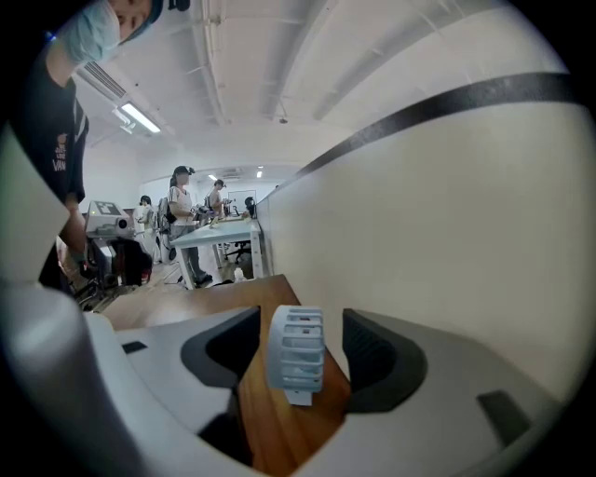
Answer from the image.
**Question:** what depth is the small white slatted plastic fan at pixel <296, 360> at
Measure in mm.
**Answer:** The camera sees the small white slatted plastic fan at pixel <296, 360> at a depth of 72 millimetres.

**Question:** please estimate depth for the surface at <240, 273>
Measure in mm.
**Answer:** The depth at the surface at <240, 273> is 644 millimetres.

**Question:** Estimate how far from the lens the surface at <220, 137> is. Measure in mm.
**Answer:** Measured from the camera, the surface at <220, 137> is 3252 millimetres away.

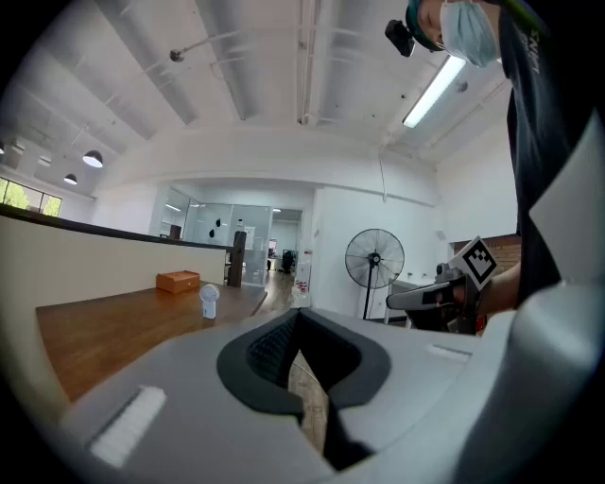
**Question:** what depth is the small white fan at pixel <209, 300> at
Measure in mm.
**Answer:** The camera sees the small white fan at pixel <209, 300> at a depth of 484 millimetres.

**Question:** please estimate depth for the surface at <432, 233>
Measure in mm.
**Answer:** The depth at the surface at <432, 233> is 2281 millimetres.

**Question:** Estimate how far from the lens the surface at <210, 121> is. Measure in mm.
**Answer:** Measured from the camera, the surface at <210, 121> is 2351 millimetres away.

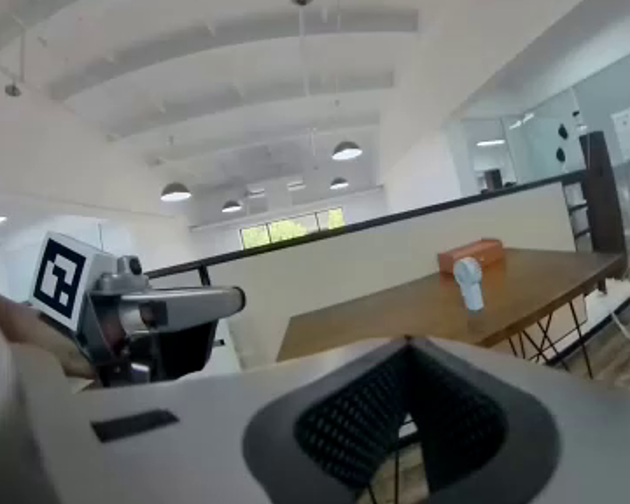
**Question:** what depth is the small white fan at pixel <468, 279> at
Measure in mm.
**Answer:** The camera sees the small white fan at pixel <468, 279> at a depth of 577 millimetres.

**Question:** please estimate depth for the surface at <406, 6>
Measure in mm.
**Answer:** The depth at the surface at <406, 6> is 2493 millimetres.

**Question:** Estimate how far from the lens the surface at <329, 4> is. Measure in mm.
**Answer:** Measured from the camera, the surface at <329, 4> is 2538 millimetres away.

